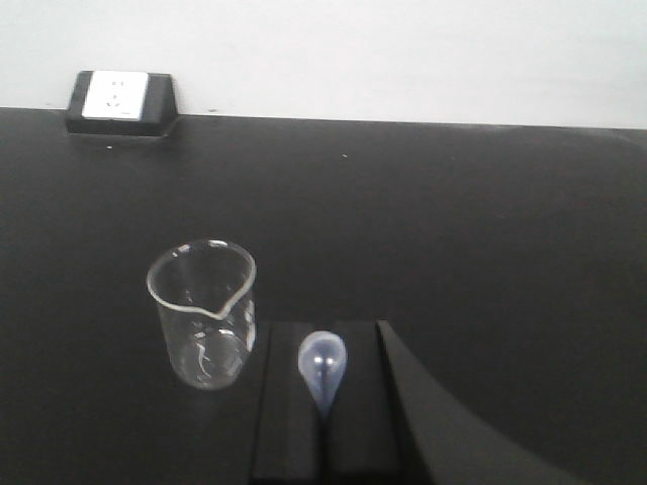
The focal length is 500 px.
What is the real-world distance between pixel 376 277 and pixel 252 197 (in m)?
0.20

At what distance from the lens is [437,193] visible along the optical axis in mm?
627

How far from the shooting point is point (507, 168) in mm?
684

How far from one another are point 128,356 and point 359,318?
196 millimetres

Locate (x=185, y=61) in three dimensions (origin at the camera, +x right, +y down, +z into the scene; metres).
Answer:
(-0.210, -0.252, 0.766)

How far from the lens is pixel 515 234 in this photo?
55.7 centimetres

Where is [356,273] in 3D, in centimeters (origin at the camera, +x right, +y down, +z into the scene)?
(3.3, 4.7, 49.9)

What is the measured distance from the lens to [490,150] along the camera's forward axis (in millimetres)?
728

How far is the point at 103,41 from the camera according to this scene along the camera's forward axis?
0.75m

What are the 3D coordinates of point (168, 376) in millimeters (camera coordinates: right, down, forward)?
(-121, 118, 393)

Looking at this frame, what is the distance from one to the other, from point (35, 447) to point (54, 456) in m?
0.02

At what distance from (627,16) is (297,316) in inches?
24.83

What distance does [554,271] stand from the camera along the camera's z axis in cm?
50.6

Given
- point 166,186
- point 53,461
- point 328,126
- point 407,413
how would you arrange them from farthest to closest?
point 328,126, point 166,186, point 53,461, point 407,413

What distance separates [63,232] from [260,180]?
0.771ft

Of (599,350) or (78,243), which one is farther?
(78,243)

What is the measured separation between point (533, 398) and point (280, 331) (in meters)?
0.34

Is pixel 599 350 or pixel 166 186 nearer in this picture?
pixel 599 350

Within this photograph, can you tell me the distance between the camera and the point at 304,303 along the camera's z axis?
0.46 m

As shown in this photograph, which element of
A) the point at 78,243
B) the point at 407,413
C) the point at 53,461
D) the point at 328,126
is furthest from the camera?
the point at 328,126

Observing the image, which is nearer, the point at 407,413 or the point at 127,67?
the point at 407,413

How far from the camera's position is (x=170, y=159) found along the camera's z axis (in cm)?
69.3

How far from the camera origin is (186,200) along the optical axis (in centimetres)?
60.6
